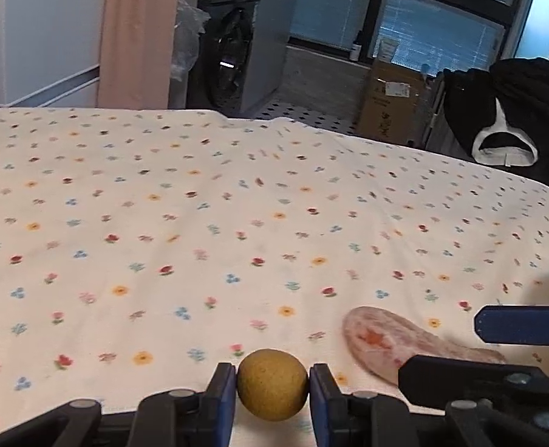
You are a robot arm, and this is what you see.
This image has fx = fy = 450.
Q1. How far away does the small round tan longan at [271, 391] sit from the point where this was shot?
(1) 271 millimetres
(2) 139 millimetres
(3) 72 millimetres
(4) 527 millimetres
A1. 2

Q2. How far away does the point at [370, 224] sit from the point where this was shot?
(1) 3087 millimetres
(2) 304 millimetres
(3) 1426 millimetres
(4) 658 millimetres
A2. 2

Q3. How far away does the point at [401, 11] sit from the point where this was shot?
(1) 2413 millimetres
(2) 3775 millimetres
A3. 1

Q4. How far away does the point at [327, 275] sit from the point where this was shot?
(1) 981 millimetres
(2) 499 millimetres
(3) 254 millimetres
A4. 3

